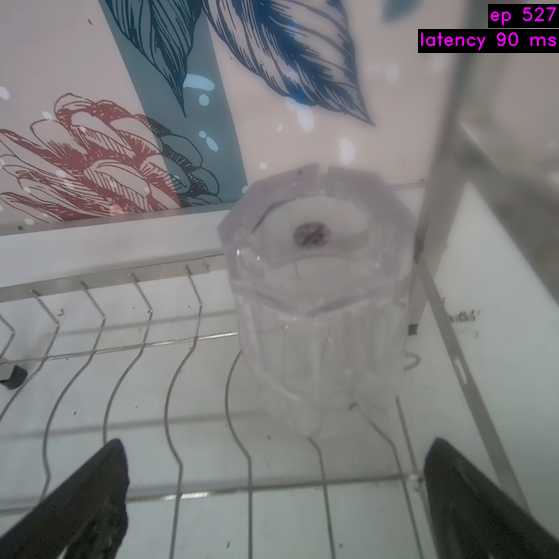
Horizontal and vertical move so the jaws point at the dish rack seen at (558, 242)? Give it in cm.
7.4 centimetres right; 5.8 centimetres up.
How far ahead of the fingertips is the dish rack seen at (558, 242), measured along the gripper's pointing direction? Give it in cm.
1.4 centimetres.
